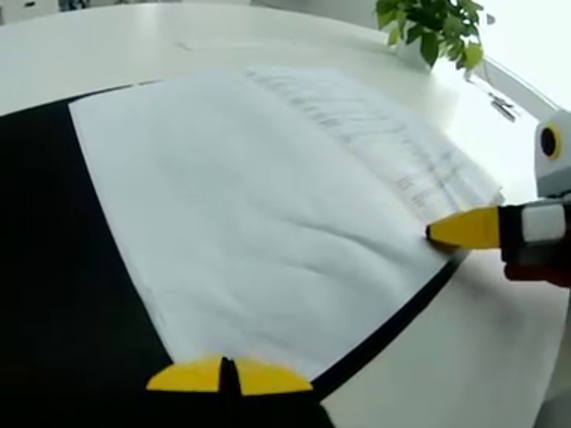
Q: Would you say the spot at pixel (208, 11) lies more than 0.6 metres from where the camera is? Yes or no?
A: Yes
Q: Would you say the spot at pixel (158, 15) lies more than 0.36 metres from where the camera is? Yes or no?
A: Yes
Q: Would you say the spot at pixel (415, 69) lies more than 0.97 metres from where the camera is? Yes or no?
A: No
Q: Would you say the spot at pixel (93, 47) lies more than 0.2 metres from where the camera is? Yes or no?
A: Yes
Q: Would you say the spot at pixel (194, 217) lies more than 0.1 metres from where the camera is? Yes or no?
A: Yes
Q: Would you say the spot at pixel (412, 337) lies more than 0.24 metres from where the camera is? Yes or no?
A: No
